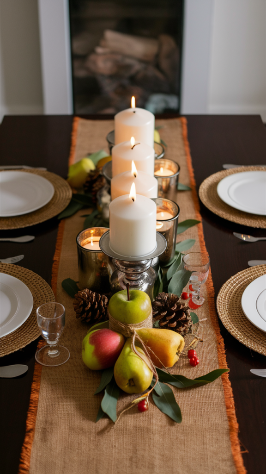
In terms of distance to the camera, between the spot at pixel [61, 204] and the glass votive cup at [167, 226] the larger belongs to the spot at pixel [61, 204].
Looking at the spot at pixel [86, 239] and the short white candle at [132, 225], the camera sits closer to the short white candle at [132, 225].
In camera coordinates, the clear glass goblet at [51, 334] has a depth of 101 centimeters.
Of the green pear at [132, 371] and the spot at pixel [6, 287], the shallower in depth is the green pear at [132, 371].
As far as I can tell, the spot at pixel [221, 300] is 112 centimeters from the camera.
